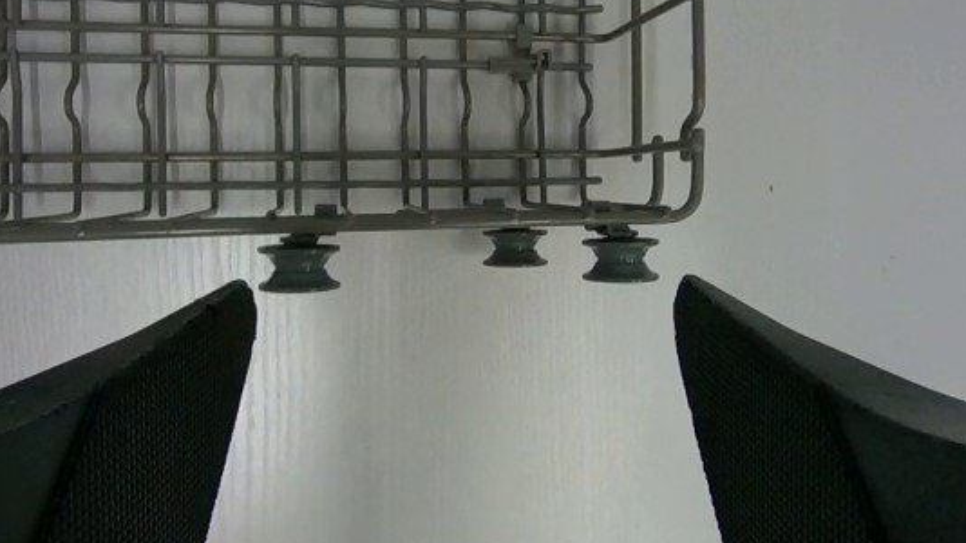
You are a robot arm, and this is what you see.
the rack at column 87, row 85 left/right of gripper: left
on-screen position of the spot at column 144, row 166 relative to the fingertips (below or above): above
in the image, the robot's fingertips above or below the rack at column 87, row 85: below
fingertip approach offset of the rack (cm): 16
